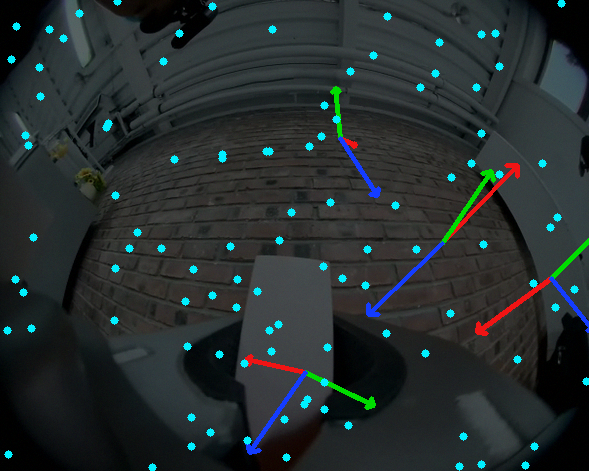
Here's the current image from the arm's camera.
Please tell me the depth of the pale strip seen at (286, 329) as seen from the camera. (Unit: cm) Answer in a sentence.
The pale strip seen at (286, 329) lies at roughly 7.2cm from the camera.
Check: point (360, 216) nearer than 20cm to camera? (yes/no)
no
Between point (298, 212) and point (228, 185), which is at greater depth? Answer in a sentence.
Out of point (298, 212) and point (228, 185), the one further from the camera is point (228, 185).
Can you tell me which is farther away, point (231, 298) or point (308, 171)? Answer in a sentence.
From the camera's viewpoint, the farther of point (231, 298) and point (308, 171) is point (308, 171).
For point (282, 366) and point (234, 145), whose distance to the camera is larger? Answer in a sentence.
Of point (282, 366) and point (234, 145), the one farther from the camera is point (234, 145).
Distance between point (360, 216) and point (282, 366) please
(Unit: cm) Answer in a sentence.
distance from point (360, 216) to point (282, 366) is roughly 39.2cm
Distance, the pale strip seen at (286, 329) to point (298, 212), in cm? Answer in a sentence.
From the pale strip seen at (286, 329) to point (298, 212) it is 34.6cm.
